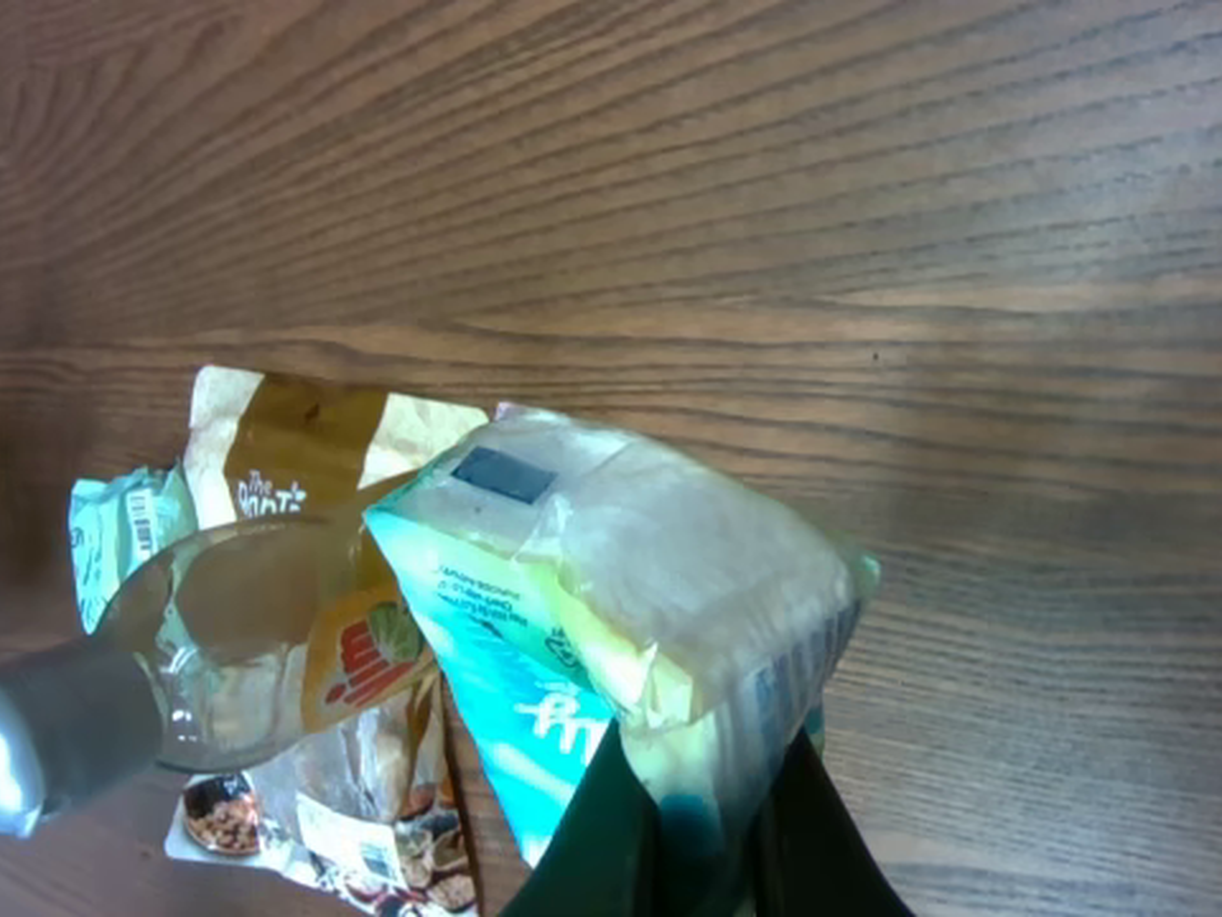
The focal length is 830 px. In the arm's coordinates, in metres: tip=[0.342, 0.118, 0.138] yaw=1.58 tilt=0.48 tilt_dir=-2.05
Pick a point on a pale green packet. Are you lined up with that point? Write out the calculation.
Pale green packet: pixel (136, 510)
Going straight down, the gripper lands at: (962, 482)
Gap right in the picture ≈ -0.342 m
Gap up in the picture ≈ -0.044 m
Picture right, in the arm's axes = (cos(yaw), sin(yaw)) = (cos(1.58), sin(1.58)) = (-0.009, 1.000)
Picture up, in the arm's axes = (-sin(yaw), cos(yaw)) = (-1.000, -0.009)
Move = gap right × picture right + gap up × picture up = -0.342 × (-0.009, 1.000) + (-0.044) × (-1.000, -0.009) = (0.047, -0.342) m
New position = tip + move = (0.342, 0.118) + (0.047, -0.342) = (0.389, -0.224) m
Length of the move = √(0.047² + (-0.342)²) = 0.345 m
Lined up (within 0.02 m)? 0.345 ≥ 0.02, so no
